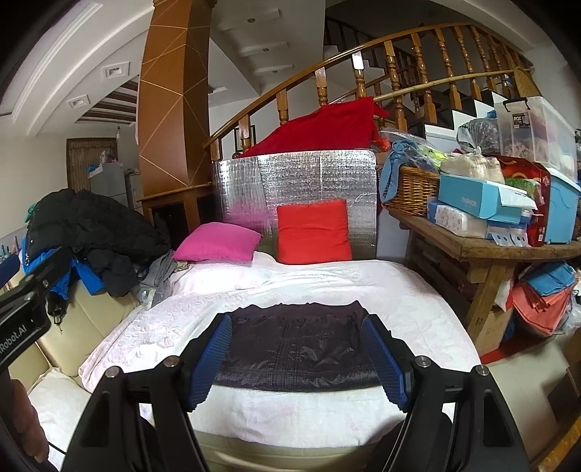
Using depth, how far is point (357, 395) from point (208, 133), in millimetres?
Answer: roughly 1642 mm
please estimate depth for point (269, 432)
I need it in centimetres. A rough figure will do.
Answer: roughly 35 cm
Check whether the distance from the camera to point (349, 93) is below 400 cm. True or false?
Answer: true
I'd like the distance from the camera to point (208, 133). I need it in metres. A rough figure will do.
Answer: roughly 1.30 m
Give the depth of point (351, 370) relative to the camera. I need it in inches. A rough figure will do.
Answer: roughly 17 in
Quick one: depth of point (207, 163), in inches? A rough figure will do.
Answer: roughly 52 in
